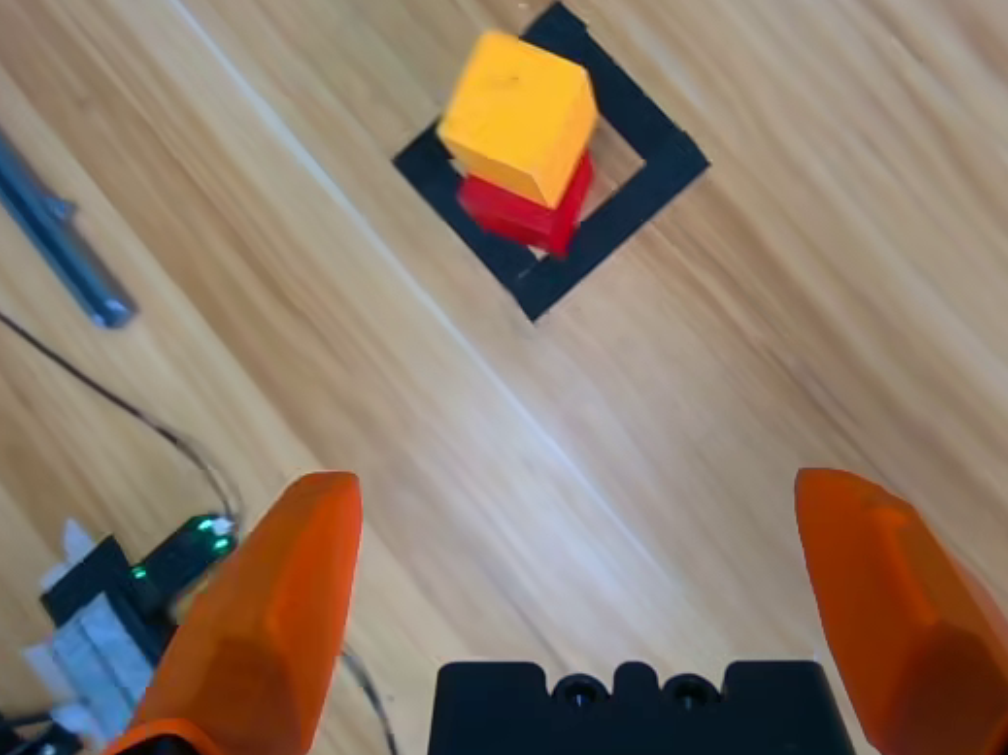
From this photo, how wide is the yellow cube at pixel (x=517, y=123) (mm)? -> 52
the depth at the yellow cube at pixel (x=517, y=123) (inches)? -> 10.2
